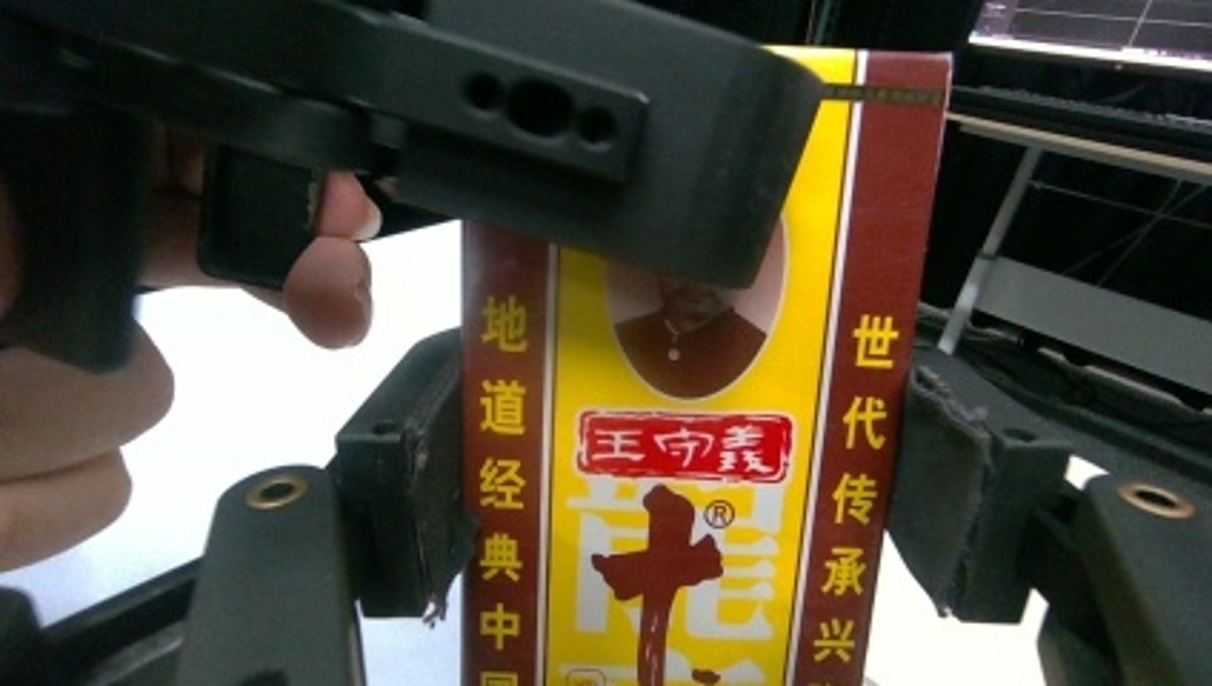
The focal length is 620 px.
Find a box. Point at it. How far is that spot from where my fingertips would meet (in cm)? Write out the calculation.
Where the fingertips would meet: pixel (654, 378), depth ≈ 11.2 cm
Box: pixel (684, 407), depth ≈ 7.3 cm
Ahead = object depth − fingertip depth = 7.3 − 11.2 = -3.9 cm
Right of the fingertips ≈ 0.0 cm
Down from the fingertips ≈ 0.1 cm
Straight-line distance = √(ahead² + right² + down²) = √((-3.9)² + 0.0² + 0.1²) = 3.9 cm
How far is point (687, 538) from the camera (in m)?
0.08
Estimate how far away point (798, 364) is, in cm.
7.2
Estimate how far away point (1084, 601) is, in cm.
5.7
